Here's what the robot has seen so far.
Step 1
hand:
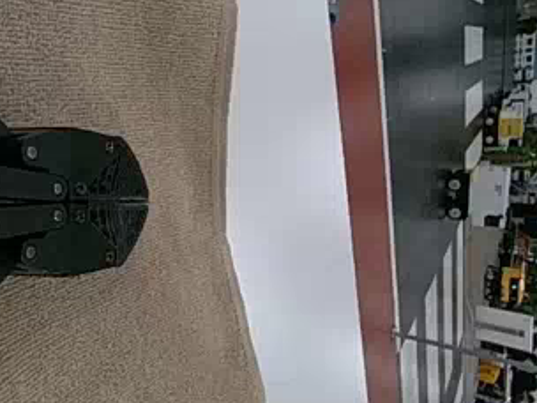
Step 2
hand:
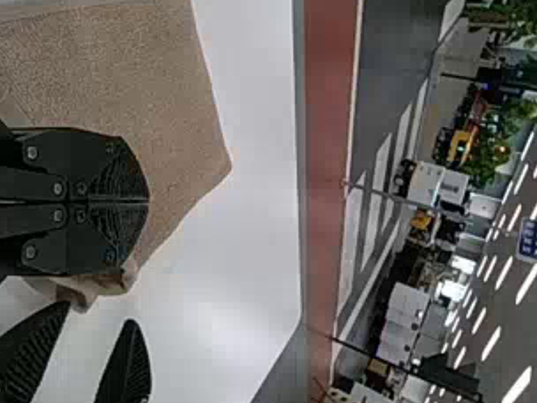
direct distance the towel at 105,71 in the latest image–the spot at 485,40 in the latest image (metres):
9.82
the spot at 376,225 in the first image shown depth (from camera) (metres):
2.91
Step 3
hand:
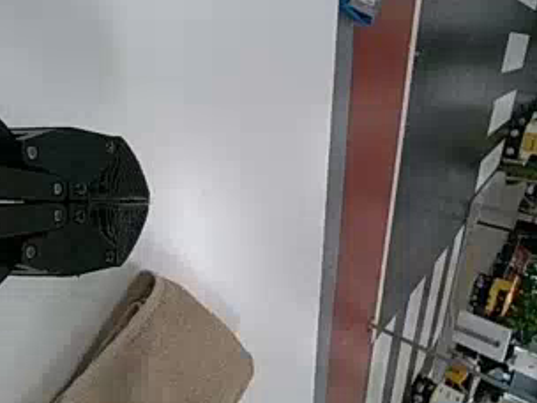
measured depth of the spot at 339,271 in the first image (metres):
0.46
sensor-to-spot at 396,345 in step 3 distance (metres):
4.53
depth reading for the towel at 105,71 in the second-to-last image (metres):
0.24
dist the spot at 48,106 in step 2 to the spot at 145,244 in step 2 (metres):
0.13
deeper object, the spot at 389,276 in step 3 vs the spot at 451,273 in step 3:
spot at 451,273 in step 3
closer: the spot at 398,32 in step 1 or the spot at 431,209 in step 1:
spot at 398,32 in step 1
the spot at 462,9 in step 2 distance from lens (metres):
7.25
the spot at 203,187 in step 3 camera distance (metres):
0.35
